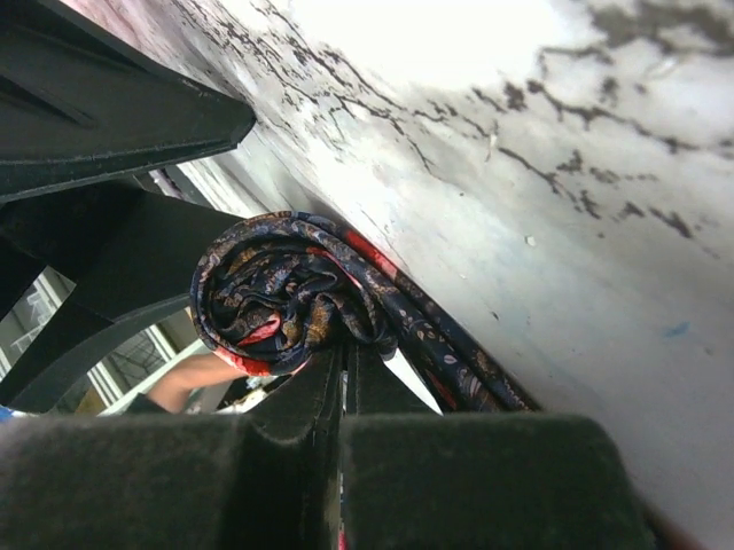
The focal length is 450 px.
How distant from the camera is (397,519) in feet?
0.098

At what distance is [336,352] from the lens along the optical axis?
0.117 metres

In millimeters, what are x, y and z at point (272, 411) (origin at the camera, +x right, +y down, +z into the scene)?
(-18, 24, 81)

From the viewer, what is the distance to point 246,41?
9.0 cm

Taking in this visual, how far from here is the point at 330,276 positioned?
0.122 meters

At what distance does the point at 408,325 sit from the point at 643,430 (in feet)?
0.165

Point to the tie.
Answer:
(282,288)

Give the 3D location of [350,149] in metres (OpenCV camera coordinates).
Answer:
(-0.004, -0.024, 0.084)

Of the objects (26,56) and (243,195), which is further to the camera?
(243,195)

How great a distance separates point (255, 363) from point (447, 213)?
0.076 metres

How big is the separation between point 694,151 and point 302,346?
10.1cm

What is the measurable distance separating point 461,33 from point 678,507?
0.261 ft

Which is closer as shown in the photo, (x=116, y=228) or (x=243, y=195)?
(x=116, y=228)

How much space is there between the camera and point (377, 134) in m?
0.072

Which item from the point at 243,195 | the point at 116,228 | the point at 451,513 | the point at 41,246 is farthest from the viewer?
the point at 243,195

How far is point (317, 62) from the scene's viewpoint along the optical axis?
2.84 inches

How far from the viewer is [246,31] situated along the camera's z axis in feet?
0.283

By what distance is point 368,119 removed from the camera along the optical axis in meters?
0.071
